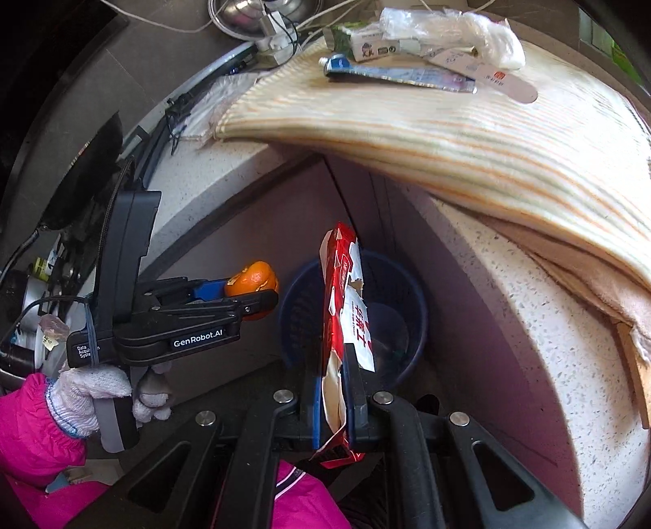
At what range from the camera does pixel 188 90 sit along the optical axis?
34.5cm

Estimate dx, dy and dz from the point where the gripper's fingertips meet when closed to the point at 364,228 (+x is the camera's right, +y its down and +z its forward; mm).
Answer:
(70, -140, 338)

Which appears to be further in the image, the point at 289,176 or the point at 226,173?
the point at 289,176

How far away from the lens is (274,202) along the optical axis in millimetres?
327

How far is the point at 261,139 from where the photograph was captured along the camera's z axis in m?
0.23

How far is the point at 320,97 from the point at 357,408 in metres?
0.27

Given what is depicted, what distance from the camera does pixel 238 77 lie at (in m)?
0.36

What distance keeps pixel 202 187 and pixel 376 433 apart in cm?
28.6

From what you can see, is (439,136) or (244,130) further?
(244,130)

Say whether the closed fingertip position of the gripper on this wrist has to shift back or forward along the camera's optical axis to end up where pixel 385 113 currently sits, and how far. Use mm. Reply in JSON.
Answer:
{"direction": "forward", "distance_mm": 34}

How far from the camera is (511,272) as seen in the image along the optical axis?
11.9 centimetres

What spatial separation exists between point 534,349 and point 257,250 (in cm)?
38.4

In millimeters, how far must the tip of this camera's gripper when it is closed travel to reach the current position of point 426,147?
139

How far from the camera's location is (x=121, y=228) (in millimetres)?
106

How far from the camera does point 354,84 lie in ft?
0.67

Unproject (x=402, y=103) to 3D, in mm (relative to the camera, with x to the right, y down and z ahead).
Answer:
(64, -153, 168)

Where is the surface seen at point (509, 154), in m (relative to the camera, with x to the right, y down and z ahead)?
(0.114, -0.080, 0.110)

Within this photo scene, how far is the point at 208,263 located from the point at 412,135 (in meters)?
0.34

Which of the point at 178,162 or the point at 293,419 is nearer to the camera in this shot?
the point at 293,419

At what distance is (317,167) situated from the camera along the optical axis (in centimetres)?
30.7

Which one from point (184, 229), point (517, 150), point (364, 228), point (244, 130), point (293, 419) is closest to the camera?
point (293, 419)

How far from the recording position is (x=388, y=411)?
67mm

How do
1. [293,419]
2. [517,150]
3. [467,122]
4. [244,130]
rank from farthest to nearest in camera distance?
[244,130] > [467,122] > [517,150] > [293,419]

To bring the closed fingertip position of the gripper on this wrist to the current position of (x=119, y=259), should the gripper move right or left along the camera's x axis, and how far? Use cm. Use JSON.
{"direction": "left", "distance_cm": 12.3}

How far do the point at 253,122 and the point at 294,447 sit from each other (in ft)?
0.91

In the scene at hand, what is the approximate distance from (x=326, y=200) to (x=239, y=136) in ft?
0.55

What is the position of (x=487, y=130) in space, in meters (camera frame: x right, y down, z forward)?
(0.110, -0.104, 0.122)
